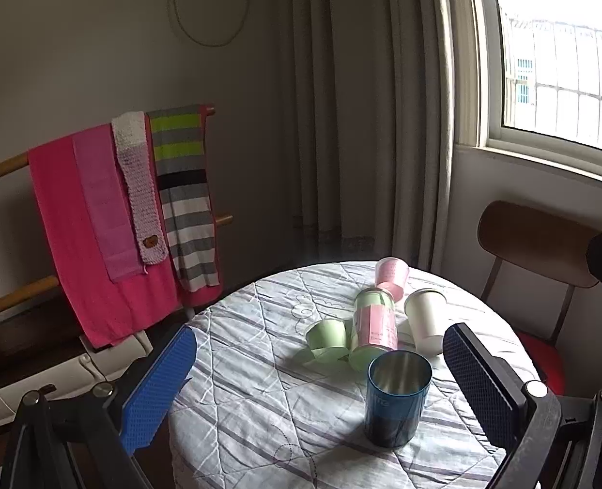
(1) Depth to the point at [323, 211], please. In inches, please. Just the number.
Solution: 54.1
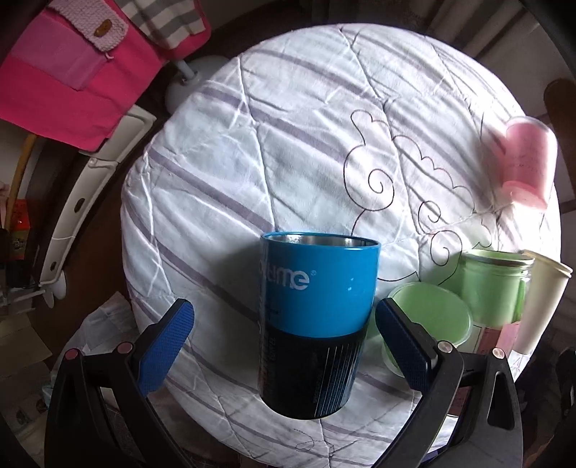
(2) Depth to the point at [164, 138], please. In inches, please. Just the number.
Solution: 6.2
